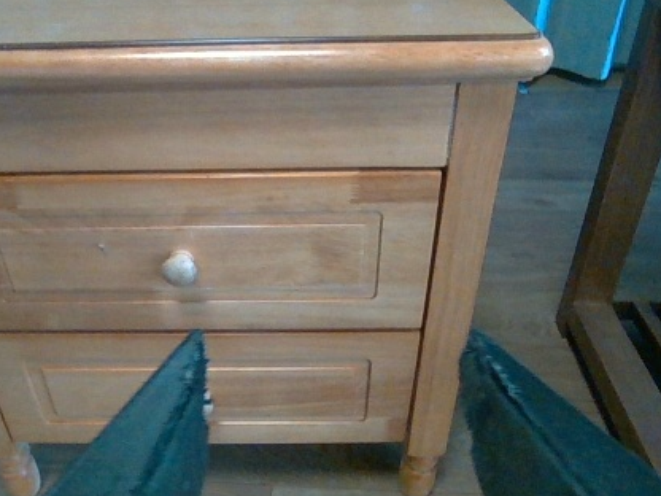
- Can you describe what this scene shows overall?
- A light wooden cabinet with drawers and short turned feet stands on a wood-look floor, filling most of the view. Part of a dark wooden frame is at the right edge, and something teal with bright blue edges is in the background. Two dark gripper fingers reach in from the bottom of the photo.
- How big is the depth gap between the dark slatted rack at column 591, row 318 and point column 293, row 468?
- 125mm more distance.
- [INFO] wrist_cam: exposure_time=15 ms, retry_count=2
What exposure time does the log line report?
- The log line reports an exposure time of 15 ms.
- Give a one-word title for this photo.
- Nightstand
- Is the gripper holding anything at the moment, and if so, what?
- Nothing, it's empty.
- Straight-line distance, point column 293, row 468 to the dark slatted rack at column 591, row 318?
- Best guess: 417mm.
